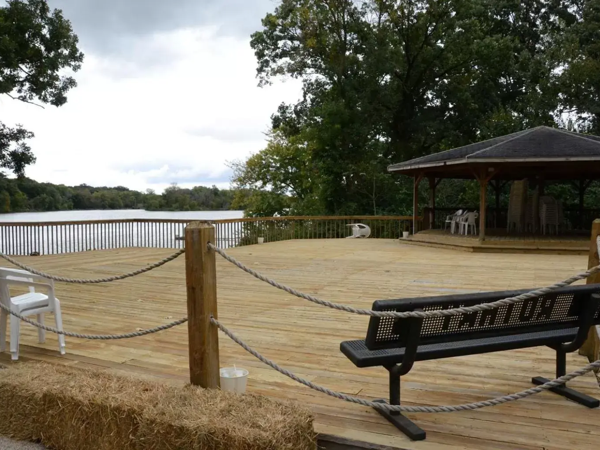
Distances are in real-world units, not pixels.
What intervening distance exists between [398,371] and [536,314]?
33.3 inches

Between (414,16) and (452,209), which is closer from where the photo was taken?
(452,209)

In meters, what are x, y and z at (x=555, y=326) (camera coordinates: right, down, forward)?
(1.44, 0.57, 2.72)

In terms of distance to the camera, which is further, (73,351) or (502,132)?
(502,132)

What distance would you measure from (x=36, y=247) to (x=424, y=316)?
1241 cm

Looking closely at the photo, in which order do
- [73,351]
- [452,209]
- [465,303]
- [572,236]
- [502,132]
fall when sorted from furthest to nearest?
1. [502,132]
2. [452,209]
3. [572,236]
4. [73,351]
5. [465,303]

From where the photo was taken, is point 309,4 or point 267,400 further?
point 309,4

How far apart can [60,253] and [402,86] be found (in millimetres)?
16929

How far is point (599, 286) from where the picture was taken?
2.61m

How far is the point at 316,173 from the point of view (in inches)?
878

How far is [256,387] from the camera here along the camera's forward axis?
3.07 m

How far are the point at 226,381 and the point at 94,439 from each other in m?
0.74

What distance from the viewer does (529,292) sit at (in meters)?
2.29

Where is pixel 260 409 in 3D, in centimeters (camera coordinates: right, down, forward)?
(-19, 89, 235)

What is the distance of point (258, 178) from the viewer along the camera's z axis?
84.3 ft

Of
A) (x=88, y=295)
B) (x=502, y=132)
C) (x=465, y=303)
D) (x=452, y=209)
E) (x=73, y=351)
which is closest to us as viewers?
(x=465, y=303)

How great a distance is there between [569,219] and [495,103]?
888 cm

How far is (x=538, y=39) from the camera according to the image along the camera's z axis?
2511 cm

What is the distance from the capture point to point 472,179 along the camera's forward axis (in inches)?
705

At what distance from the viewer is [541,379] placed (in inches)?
123

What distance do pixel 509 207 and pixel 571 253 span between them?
340 centimetres

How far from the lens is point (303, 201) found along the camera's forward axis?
23.8m

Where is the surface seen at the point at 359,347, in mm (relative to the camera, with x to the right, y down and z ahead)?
(318, 654, 2583)
